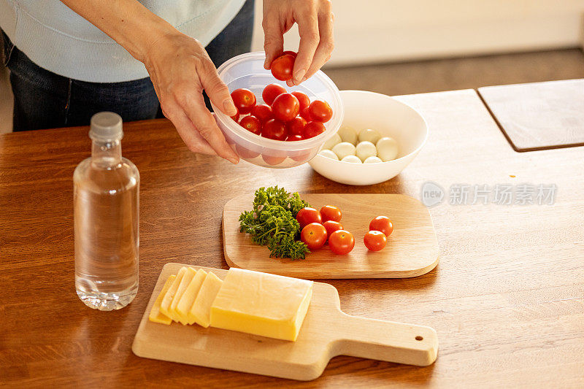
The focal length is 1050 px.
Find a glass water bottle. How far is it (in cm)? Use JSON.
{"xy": [106, 220], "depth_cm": 111.7}
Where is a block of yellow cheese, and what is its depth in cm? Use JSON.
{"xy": [261, 303], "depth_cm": 114.5}
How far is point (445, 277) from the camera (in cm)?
127.5
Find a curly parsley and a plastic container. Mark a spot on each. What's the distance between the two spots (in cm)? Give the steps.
Curly parsley: pixel (275, 222), depth: about 128.1 cm
Plastic container: pixel (261, 145), depth: about 122.7 cm
Offset across the image: about 9.3 cm
Depth offset = 128.1 - 122.7 = 5.4 cm
Distance = sqrt(offset across the image^2 + depth offset^2) = sqrt(9.3^2 + 5.4^2) = 10.8 cm
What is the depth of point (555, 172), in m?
1.47
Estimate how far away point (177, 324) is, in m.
1.16
